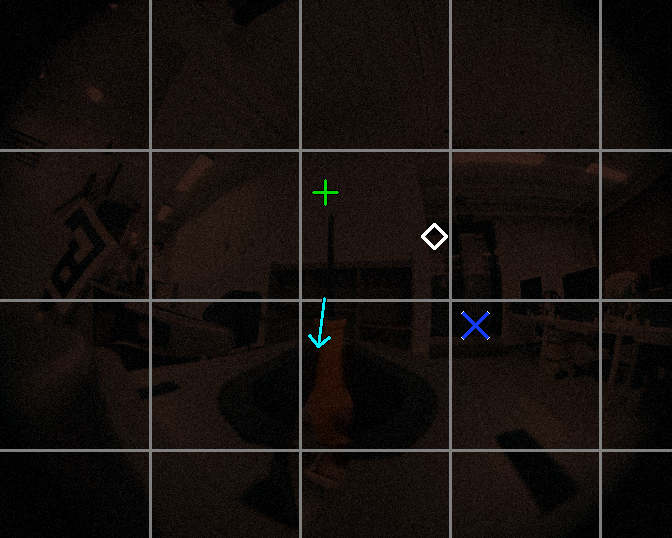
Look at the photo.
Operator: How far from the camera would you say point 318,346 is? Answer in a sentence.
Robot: The camera is 102 millimeters from point 318,346.
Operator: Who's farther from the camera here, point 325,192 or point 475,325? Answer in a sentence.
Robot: It would be point 475,325.
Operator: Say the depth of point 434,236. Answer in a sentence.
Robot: The depth is 3077 millimeters.
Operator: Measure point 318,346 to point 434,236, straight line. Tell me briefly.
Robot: About 3750 millimeters.
